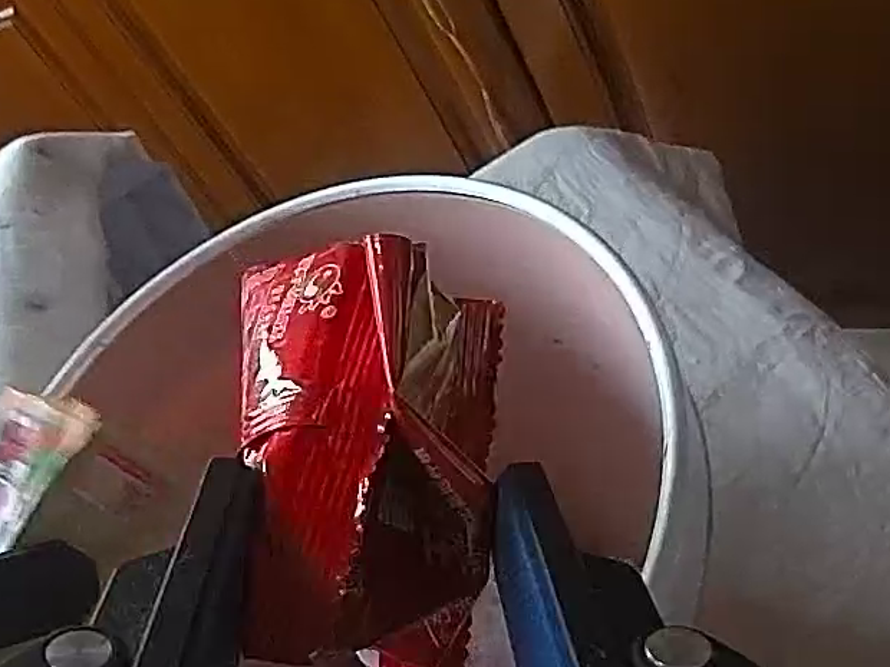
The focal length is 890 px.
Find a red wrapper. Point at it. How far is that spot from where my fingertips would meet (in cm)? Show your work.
Where the fingertips would meet: at (374, 499), depth ≈ 12.9 cm
Red wrapper: at (368, 439), depth ≈ 10.9 cm
Ahead = object depth − fingertip depth = 10.9 − 12.9 = -2.0 cm
Right of the fingertips ≈ -0.1 cm
Down from the fingertips ≈ -1.4 cm
Straight-line distance = √(ahead² + right² + down²) = √((-2.0)² + (-0.1)² + (-1.4)²) = 2.4 cm
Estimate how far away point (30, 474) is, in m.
0.17
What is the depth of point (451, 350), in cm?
12.3
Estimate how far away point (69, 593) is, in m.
0.17
